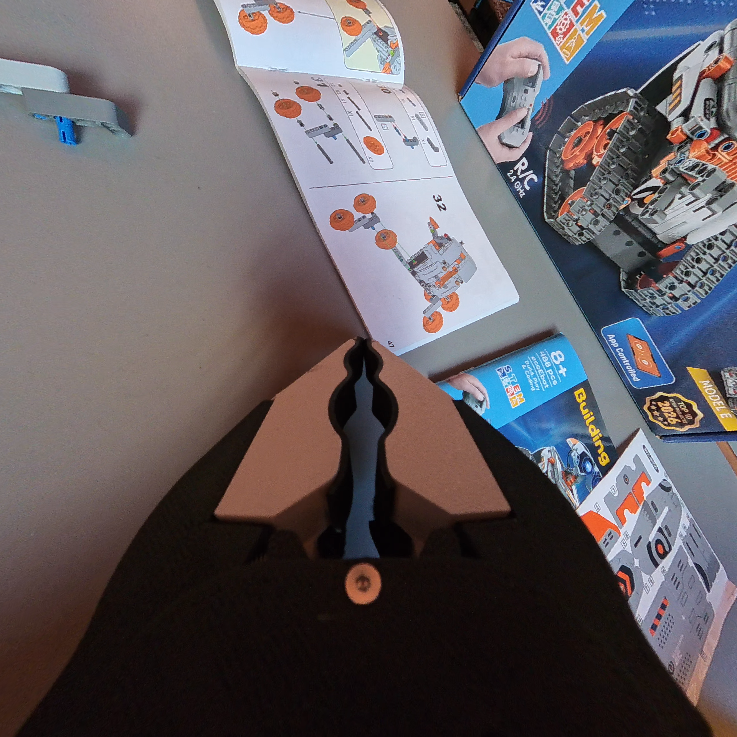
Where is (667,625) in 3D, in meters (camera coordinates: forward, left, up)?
(0.187, -0.181, -0.155)

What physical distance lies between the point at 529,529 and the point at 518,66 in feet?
0.975

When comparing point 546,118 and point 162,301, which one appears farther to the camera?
point 546,118

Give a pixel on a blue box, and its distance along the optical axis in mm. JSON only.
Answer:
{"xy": [638, 199], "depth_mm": 193}

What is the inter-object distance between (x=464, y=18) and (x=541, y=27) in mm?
177

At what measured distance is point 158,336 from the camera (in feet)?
0.402

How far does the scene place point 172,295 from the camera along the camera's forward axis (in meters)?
0.129

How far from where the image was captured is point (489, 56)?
9.02 inches

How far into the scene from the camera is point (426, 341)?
17.6cm

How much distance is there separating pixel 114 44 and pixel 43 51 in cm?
3.0

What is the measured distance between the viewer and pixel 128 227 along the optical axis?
0.129 metres

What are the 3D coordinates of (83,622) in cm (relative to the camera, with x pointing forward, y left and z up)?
(9.3, 8.6, -7.7)

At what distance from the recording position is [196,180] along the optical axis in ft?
0.482

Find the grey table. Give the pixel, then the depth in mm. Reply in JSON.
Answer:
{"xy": [139, 279], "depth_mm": 125}

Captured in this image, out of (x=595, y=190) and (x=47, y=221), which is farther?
(x=595, y=190)

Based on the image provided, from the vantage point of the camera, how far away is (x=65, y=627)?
0.092 m

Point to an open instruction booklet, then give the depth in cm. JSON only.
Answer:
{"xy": [399, 223], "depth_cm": 19.1}

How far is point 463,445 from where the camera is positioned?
8.0 centimetres

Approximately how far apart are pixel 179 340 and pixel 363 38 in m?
0.236

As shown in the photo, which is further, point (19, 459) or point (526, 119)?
point (526, 119)
